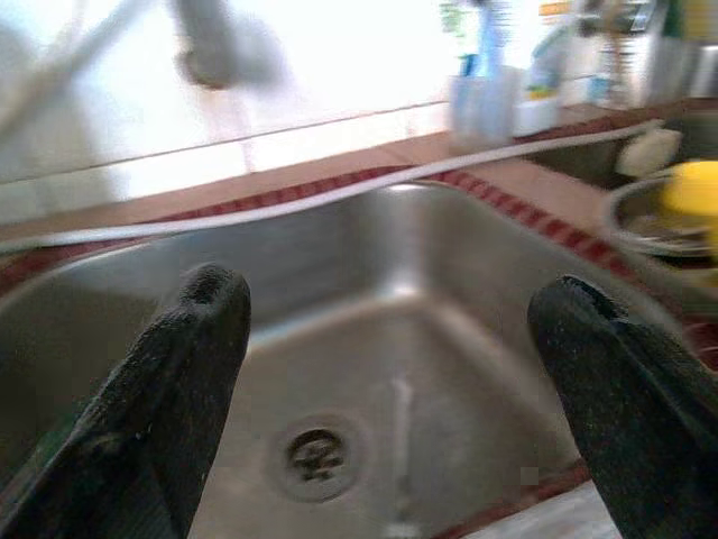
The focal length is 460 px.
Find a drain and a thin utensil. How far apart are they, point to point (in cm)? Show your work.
Drain: pixel (318, 455), depth: about 35.8 cm
Thin utensil: pixel (399, 427), depth: about 37.5 cm
Gap in the image plane: about 6.8 cm
Depth gap = 37.5 - 35.8 = 1.7 cm
Total distance = sqrt(gap in the image plane^2 + depth gap^2) = sqrt(6.8^2 + 1.7^2) = 7.0 cm
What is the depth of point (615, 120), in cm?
53.8
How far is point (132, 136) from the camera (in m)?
0.41
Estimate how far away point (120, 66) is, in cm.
37.7
